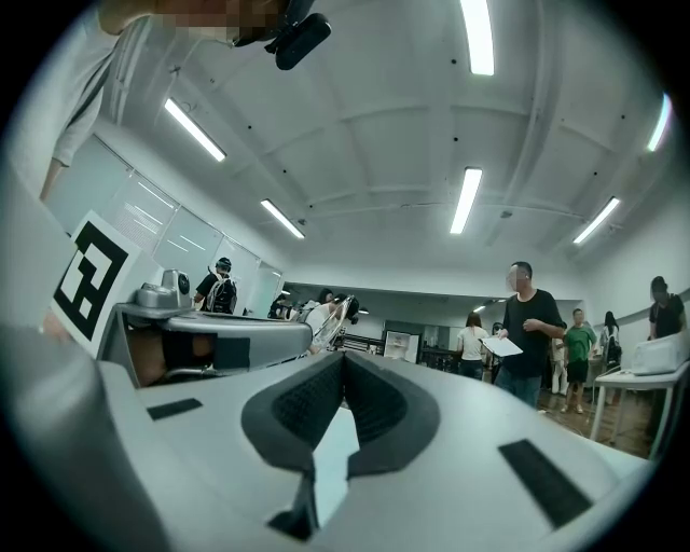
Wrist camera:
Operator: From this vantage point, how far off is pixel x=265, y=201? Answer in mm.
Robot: 2606
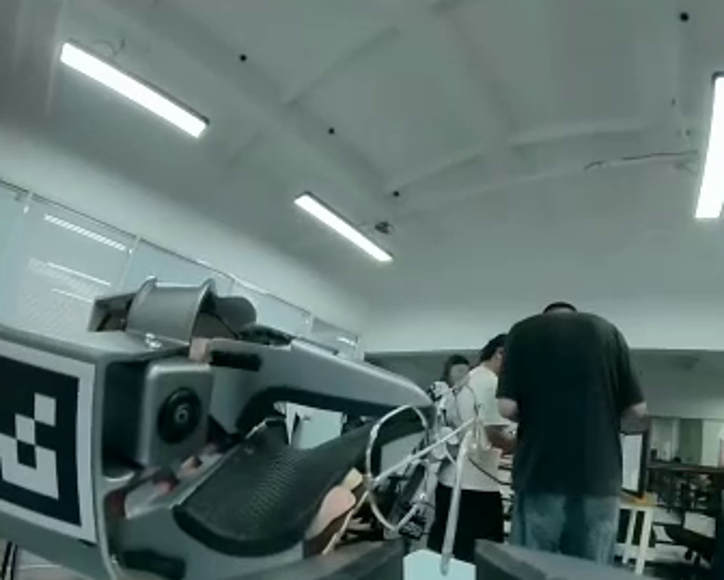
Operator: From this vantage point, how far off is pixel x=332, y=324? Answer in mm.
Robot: 4964
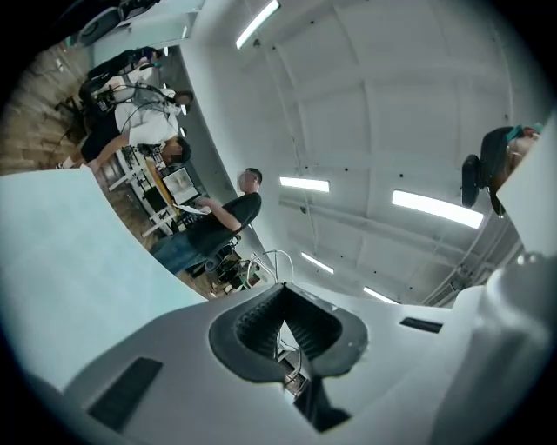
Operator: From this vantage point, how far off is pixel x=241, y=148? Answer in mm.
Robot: 3117
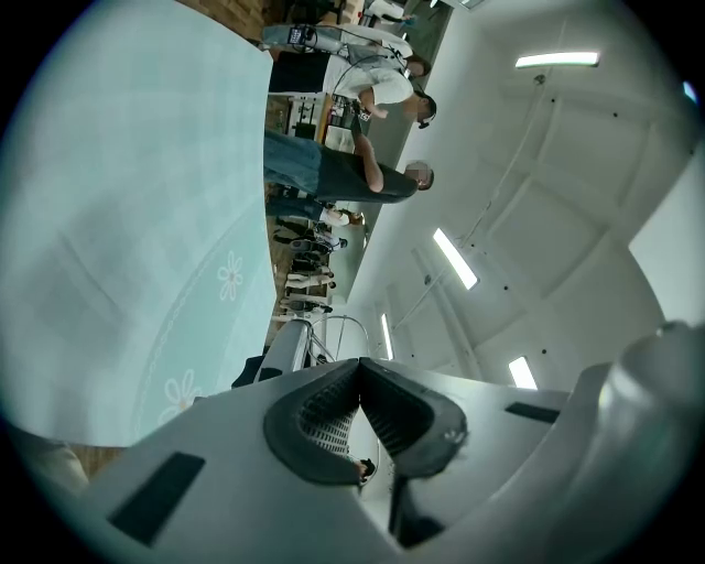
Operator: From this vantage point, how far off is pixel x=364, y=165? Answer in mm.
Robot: 883
